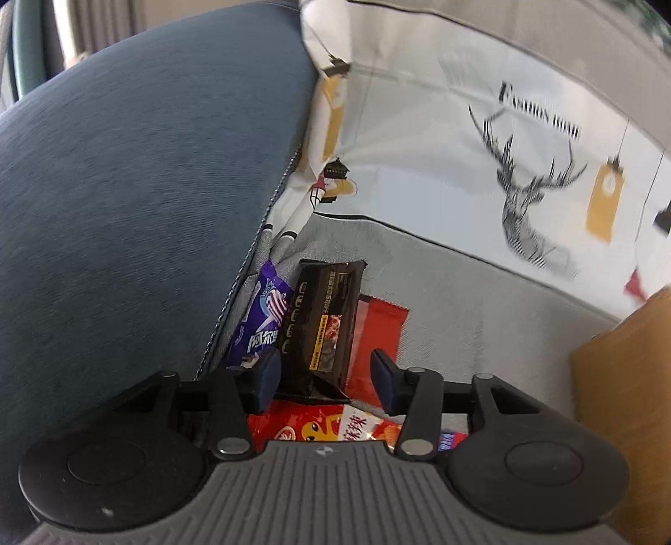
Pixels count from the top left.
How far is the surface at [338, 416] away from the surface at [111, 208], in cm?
16
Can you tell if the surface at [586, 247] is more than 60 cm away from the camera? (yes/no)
No.
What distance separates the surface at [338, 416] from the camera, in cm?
18
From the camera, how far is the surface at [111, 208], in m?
0.09
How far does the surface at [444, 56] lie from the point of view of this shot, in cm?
27
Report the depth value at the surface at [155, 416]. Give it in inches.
3
